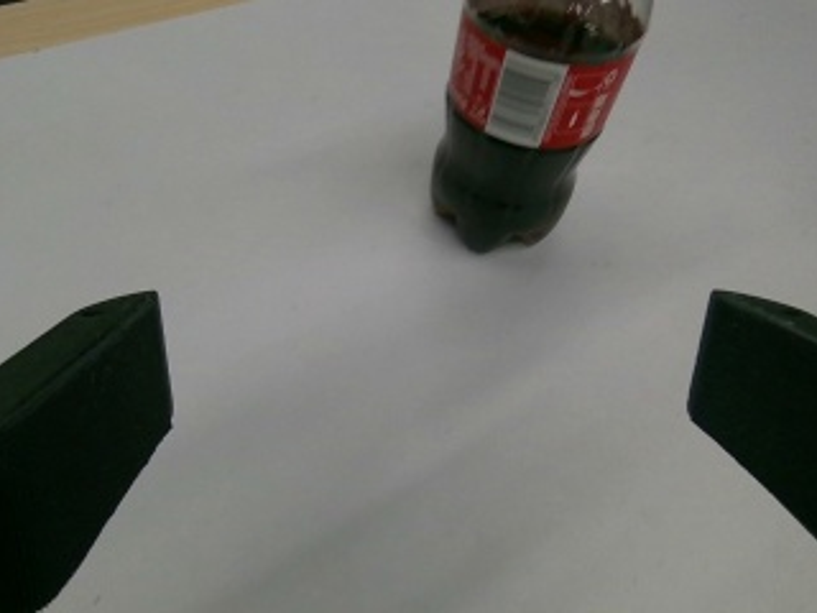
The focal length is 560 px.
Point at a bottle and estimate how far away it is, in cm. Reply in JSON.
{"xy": [545, 52], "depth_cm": 17.4}
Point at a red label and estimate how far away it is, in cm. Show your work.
Location: (534, 100)
Edge pixels: (453, 70), (610, 106)
Apparent span = sqrt((610 - 453)**2 + (106 - 70)**2) = 161 px
True span ~ 5.6 cm
Distance = focal length * true span / apparent span = 560 * 5.6 / 161 = 19.5 cm
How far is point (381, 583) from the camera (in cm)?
17.5
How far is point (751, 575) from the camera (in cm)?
18.5
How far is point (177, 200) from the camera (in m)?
0.256
